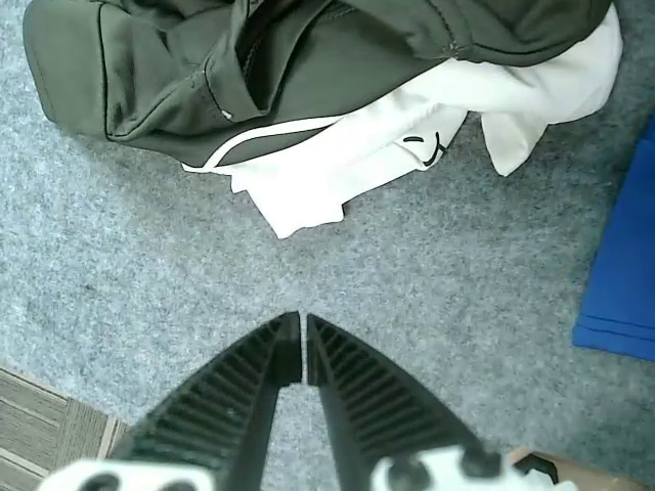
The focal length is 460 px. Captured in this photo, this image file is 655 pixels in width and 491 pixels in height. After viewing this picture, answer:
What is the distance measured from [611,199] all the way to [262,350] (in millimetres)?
199

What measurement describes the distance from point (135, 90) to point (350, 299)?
0.498ft

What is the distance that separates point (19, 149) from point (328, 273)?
207 mm

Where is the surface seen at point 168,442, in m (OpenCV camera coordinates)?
(-0.028, 0.035, 0.083)

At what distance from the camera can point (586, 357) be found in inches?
9.48

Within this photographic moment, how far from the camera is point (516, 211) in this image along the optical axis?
0.779ft

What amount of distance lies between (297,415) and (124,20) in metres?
0.227

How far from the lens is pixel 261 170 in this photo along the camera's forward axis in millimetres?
225

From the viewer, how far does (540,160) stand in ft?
0.761

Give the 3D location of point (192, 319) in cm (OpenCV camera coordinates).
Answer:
(-8.1, 4.4, 28.1)

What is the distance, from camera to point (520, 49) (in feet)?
0.595

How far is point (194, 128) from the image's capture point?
0.704ft

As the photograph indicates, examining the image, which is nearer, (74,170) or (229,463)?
(229,463)

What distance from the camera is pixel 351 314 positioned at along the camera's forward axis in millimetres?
262

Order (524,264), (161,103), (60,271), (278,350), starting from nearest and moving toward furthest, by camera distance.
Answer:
1. (278,350)
2. (161,103)
3. (524,264)
4. (60,271)

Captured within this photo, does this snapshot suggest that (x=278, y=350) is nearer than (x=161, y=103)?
Yes

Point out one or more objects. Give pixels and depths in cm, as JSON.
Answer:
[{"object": "white shirt", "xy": [348, 153], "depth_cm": 21.8}]

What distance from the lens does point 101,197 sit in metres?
0.281
